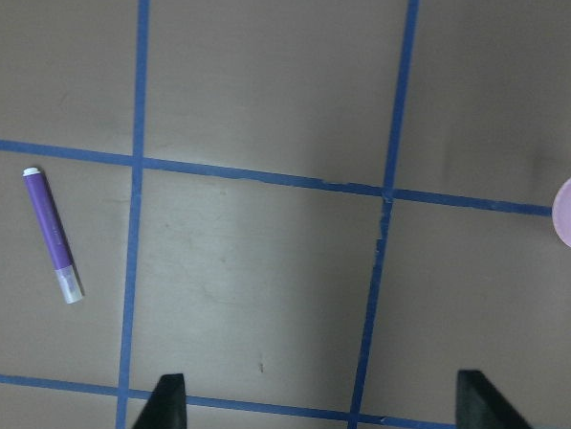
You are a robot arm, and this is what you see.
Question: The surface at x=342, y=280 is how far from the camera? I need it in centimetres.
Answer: 44.4

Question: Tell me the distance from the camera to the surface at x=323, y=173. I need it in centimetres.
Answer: 42.7

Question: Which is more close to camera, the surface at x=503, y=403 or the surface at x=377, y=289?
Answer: surface at x=503, y=403

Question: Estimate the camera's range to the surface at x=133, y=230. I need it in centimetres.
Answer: 43.2

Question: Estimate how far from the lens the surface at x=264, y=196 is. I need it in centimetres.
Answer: 42.9

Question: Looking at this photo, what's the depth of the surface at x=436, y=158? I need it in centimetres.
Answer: 42.7

